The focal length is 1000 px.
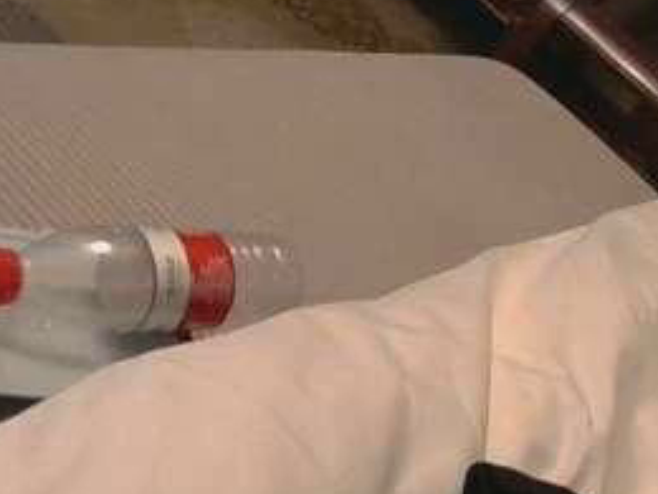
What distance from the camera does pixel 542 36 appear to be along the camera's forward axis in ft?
5.680

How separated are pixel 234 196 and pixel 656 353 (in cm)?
38.7

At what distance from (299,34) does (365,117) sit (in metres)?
1.478

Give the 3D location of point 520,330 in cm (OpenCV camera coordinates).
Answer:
(10.6, 4.6, 54.3)

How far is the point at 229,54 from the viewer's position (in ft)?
3.506

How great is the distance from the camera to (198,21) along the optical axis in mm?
2281

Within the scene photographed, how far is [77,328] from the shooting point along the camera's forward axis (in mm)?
589

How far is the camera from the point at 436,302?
0.516m

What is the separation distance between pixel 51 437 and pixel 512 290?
0.382 meters

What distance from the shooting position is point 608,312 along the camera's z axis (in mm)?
589

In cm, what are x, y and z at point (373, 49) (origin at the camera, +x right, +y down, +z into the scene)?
(12.8, -53.1, 277.6)

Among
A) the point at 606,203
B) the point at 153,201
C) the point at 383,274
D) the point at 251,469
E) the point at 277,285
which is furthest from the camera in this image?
the point at 606,203

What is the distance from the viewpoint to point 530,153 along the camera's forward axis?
1353 mm

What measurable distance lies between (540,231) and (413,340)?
747mm

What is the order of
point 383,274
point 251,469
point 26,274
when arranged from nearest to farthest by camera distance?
point 251,469, point 26,274, point 383,274

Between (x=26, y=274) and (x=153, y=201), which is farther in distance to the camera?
(x=153, y=201)

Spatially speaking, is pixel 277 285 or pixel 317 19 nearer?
pixel 277 285

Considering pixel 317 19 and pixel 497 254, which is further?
pixel 317 19

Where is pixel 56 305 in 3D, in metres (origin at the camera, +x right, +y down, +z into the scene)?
(-0.148, 0.033, 0.571)

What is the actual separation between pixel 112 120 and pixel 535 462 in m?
0.519

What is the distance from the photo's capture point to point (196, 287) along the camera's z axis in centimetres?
60.6

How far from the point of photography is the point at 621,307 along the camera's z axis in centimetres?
60.4

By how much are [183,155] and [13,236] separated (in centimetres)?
23.7
